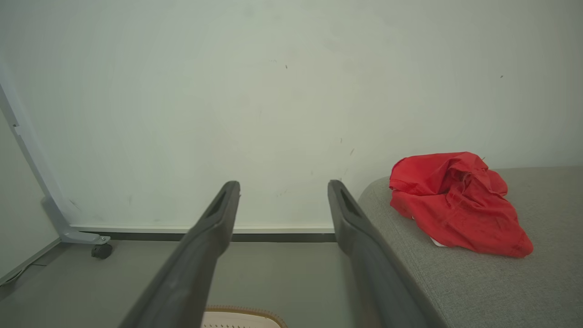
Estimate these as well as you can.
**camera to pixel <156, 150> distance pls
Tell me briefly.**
About 70.4 centimetres.

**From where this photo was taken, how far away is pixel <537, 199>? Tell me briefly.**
Maybe 37.2 centimetres.

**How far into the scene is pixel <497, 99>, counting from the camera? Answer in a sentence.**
It's roughly 55.6 centimetres from the lens.

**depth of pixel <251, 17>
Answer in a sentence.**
Its depth is about 53.3 centimetres.

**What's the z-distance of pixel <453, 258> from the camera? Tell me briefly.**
Maybe 29.6 centimetres.

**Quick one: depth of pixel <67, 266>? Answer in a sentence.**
It's 76.4 centimetres away.

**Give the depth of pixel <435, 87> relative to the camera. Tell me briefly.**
Roughly 56.0 centimetres.

